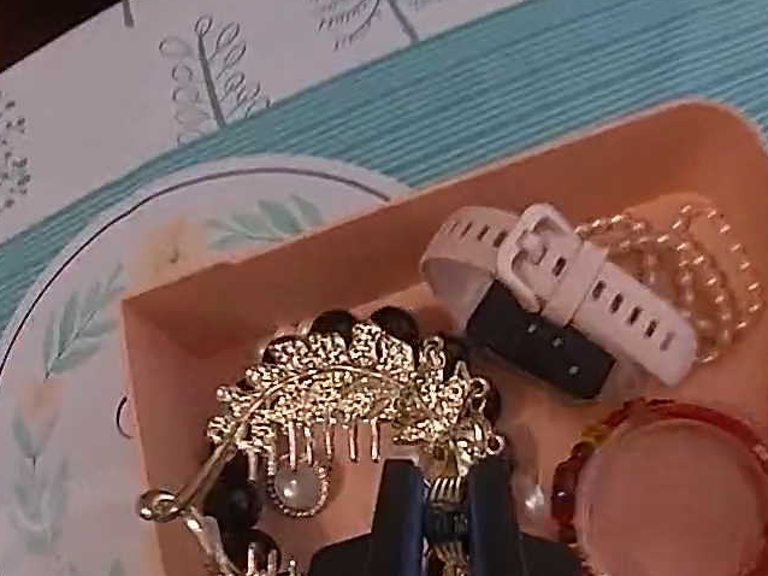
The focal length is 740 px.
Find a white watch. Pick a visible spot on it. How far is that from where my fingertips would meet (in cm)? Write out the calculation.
Where the fingertips would meet: pixel (446, 472), depth ≈ 13.1 cm
White watch: pixel (563, 278), depth ≈ 16.0 cm
Forward = object depth - fingertip depth = 16.0 - 13.1 = 2.9 cm
Right of the fingertips ≈ 2.5 cm
Down from the fingertips ≈ -3.5 cm
Total distance = √(forward² + right² + down²) = √(2.9² + 2.5² + (-3.5)²) = 5.2 cm
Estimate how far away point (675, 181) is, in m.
0.217
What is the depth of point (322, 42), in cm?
28.1
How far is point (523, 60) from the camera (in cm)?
26.1
